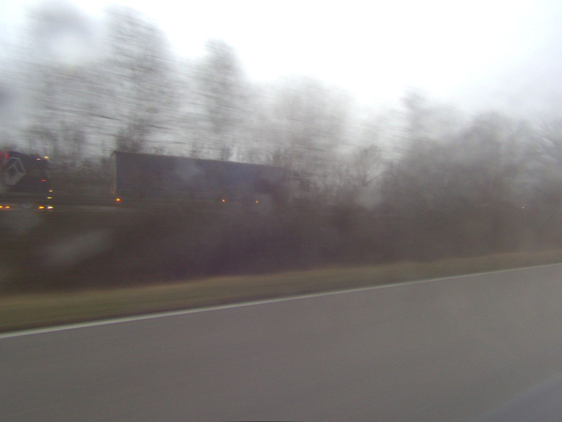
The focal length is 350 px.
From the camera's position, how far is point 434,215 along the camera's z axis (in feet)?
51.7

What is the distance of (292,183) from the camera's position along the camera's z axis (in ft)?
42.6

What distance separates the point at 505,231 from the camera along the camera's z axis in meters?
19.3

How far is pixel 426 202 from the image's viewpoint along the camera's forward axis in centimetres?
1579

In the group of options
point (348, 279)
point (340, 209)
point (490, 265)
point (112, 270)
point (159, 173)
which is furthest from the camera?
point (340, 209)

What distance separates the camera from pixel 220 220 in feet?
33.6

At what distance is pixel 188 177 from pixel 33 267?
169 inches

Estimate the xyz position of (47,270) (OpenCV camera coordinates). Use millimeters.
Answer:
(-5352, 1314, 7658)

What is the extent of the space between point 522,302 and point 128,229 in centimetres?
861

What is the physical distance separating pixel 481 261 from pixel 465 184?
802cm

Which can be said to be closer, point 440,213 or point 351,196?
point 351,196

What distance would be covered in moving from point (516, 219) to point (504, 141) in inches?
170

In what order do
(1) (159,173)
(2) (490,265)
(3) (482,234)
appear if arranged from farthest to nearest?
(3) (482,234) → (2) (490,265) → (1) (159,173)

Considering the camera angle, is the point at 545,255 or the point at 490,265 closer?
the point at 490,265

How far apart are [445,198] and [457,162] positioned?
1868mm

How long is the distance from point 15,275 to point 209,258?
4.54 m

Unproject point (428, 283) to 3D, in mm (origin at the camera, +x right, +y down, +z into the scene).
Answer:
(3203, 1523, 7701)

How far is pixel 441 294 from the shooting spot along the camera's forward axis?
6.74 m

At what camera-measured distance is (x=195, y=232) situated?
9.71 metres

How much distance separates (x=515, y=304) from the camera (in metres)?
6.08

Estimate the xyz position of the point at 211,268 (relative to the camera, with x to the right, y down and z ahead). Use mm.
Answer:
(-2009, 1571, 9815)

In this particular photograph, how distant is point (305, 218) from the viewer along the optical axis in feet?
38.4

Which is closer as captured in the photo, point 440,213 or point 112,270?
point 112,270
